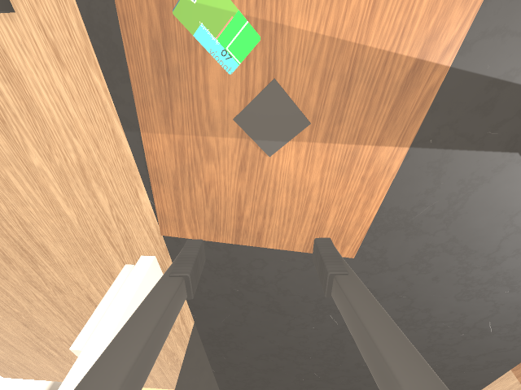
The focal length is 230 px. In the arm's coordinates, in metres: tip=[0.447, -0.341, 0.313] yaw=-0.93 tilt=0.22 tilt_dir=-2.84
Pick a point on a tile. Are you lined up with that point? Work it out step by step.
Tile: pixel (272, 119)
Spot straight below the gripper: (270, 124)
Error right in the picture: about 0.002 m
Error up in the picture: about 0.008 m
Picture right, in the arm's axes = (cos(yaw), sin(yaw)) = (cos(-0.93), sin(-0.93)) = (0.598, -0.802)
Picture up, in the arm's axes = (-sin(yaw), cos(yaw)) = (0.802, 0.598)
Move = error right * picture right + error up * picture up = 0.002 * (0.598, -0.802) + 0.008 * (0.802, 0.598) = (0.008, 0.003) m
New position = tip + move = (0.447, -0.341) + (0.008, 0.003) = (0.455, -0.338) m
Distance to move = sqrt(0.008^2 + 0.003^2) = 0.009 m
Lined up (within 0.02 m)? 0.009 < 0.02, so yes
